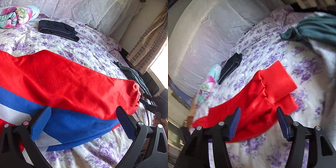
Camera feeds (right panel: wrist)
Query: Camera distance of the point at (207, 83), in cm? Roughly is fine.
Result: Roughly 65 cm
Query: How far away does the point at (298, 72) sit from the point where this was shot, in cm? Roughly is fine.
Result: Roughly 14 cm
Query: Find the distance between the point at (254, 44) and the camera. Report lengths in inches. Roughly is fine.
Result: Roughly 22 in
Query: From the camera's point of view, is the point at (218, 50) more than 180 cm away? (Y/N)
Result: N
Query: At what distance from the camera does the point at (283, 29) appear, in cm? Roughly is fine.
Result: Roughly 40 cm
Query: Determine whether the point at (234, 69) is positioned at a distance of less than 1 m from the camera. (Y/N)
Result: Y
